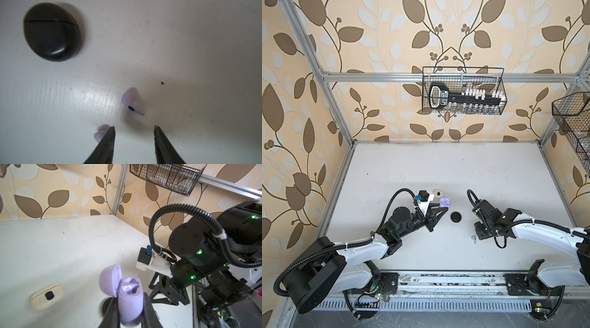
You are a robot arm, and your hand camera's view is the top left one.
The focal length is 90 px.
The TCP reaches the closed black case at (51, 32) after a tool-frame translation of 7.2 centimetres to the left, 8.6 centimetres up and 2.9 centimetres forward.
